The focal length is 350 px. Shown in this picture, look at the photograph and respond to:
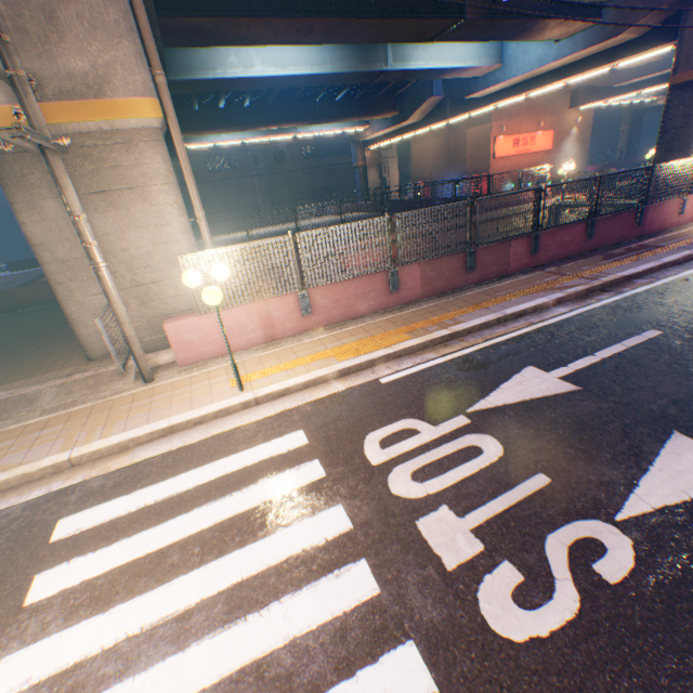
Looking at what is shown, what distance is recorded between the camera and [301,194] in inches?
1897

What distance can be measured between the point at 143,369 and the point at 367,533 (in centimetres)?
548

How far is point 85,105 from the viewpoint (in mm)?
6453

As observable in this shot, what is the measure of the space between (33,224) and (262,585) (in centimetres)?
792

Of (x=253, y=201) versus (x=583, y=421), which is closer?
(x=583, y=421)

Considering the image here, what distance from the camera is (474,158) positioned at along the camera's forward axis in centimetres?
3125

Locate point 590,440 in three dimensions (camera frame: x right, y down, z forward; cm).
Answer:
(301, 115, 427)

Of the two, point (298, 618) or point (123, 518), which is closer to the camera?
point (298, 618)

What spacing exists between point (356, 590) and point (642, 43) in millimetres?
22926

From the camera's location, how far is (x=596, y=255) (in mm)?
10750

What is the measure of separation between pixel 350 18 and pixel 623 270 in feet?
37.4

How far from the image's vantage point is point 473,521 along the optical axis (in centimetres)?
351

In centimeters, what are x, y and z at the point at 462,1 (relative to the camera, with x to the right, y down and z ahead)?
(416, -1232, 1238)

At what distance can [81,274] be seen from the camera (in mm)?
7348

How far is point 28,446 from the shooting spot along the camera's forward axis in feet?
18.0

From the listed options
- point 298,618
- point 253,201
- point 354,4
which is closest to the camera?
point 298,618

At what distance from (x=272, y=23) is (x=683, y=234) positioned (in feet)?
49.0

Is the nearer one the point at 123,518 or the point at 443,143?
the point at 123,518

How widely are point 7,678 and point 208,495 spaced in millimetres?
2014

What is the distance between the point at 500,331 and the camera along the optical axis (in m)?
7.30

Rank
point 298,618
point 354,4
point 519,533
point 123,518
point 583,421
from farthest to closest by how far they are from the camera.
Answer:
point 354,4
point 583,421
point 123,518
point 519,533
point 298,618

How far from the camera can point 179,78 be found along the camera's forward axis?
46.6 ft

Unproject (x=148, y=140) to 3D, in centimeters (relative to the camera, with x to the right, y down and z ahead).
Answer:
(-402, -419, 704)
